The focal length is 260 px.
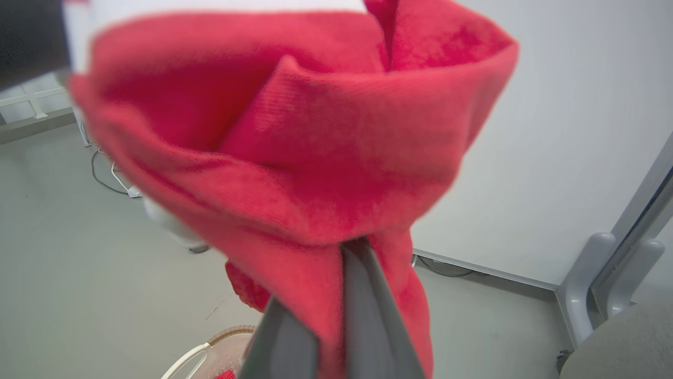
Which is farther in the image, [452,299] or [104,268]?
[104,268]

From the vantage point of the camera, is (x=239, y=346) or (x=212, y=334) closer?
(x=239, y=346)

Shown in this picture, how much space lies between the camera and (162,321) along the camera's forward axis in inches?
22.62

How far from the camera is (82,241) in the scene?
799 mm

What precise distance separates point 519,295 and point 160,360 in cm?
82.6

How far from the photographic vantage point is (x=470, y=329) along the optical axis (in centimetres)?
55.5

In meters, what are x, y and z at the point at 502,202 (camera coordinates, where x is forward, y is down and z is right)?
(0.512, 0.032, 0.339)

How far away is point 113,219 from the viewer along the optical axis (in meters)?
0.897

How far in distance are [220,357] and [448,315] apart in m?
0.482

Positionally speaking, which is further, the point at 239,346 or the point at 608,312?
the point at 608,312

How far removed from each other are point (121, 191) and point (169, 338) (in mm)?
795

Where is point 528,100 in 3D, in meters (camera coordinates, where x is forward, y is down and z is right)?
(0.414, -0.143, 0.320)

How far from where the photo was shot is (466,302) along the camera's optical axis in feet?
2.000

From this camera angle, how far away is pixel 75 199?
39.59 inches

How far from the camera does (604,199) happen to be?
1.431ft

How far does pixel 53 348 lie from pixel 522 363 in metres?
0.985

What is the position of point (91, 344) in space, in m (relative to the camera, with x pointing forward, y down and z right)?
(0.526, 0.342, -0.528)

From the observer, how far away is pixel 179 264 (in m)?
0.721

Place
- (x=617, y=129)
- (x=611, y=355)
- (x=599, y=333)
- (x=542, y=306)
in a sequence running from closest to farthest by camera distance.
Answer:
(x=611, y=355)
(x=599, y=333)
(x=617, y=129)
(x=542, y=306)

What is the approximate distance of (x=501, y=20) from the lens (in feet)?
1.247

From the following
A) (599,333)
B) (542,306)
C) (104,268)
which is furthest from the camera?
(104,268)

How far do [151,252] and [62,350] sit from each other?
0.298 metres

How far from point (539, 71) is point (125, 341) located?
0.943m
